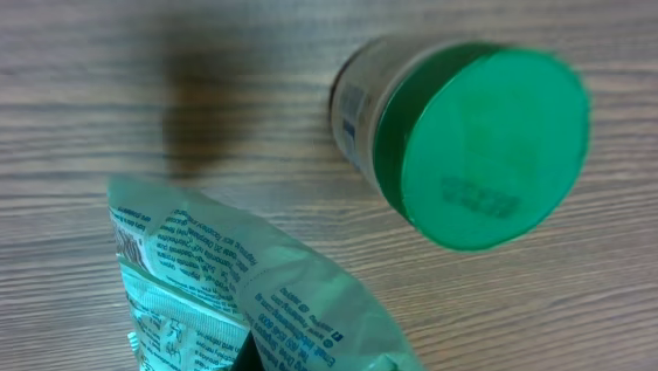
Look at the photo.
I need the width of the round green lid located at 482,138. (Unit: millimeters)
61 millimeters

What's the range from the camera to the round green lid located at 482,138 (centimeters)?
11.1 centimeters

